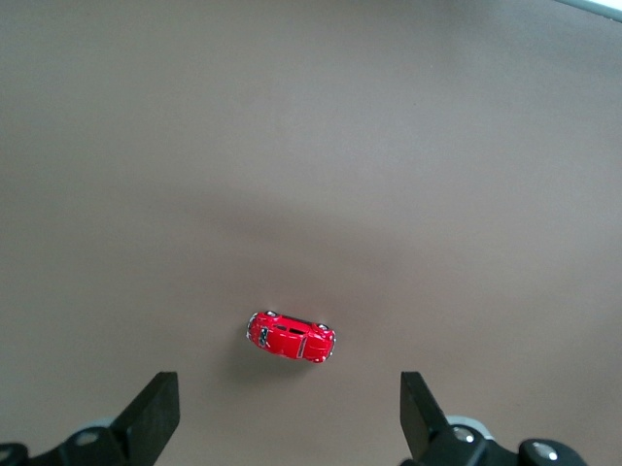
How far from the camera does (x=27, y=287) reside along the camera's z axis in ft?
1.622

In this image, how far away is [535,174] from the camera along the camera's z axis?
0.458m

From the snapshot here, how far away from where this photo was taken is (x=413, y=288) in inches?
19.05

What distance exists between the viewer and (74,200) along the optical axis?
47.4 centimetres

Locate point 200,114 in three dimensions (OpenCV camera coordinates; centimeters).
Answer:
(-13.7, -14.9, 45.4)

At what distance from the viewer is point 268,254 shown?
1.578 ft

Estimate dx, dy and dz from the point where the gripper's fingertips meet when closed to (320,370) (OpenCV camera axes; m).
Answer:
(0.019, 0.117, 0.341)

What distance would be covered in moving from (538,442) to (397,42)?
17.40 inches

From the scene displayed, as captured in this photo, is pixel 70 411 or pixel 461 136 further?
pixel 70 411

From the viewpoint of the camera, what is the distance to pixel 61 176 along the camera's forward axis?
47.0cm

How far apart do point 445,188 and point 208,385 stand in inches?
16.00

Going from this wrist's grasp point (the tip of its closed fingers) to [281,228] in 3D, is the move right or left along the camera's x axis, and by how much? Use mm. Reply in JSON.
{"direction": "left", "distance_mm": 31}

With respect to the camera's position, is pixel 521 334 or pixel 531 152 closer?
pixel 531 152

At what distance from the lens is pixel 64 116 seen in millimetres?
458

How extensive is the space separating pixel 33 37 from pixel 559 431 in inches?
33.07

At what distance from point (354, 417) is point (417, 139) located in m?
0.378

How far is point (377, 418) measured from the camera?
514 millimetres

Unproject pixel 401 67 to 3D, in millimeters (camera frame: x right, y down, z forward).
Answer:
(103, -200, 441)

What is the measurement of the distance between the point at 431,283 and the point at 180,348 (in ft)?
1.126

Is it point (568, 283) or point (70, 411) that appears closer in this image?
point (568, 283)

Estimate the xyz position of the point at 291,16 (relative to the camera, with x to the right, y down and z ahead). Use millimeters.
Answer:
(-27, -257, 435)

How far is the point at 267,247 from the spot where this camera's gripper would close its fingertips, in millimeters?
323

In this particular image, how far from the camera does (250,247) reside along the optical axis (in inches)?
18.88

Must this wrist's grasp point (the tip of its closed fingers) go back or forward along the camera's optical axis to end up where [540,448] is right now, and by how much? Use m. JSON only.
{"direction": "back", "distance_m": 0.069}

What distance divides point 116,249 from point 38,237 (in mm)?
103
